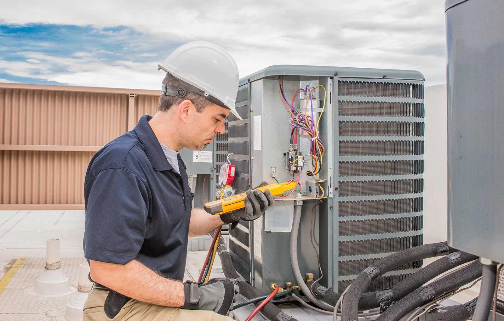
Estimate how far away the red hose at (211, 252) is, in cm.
233.6
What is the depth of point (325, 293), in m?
2.359
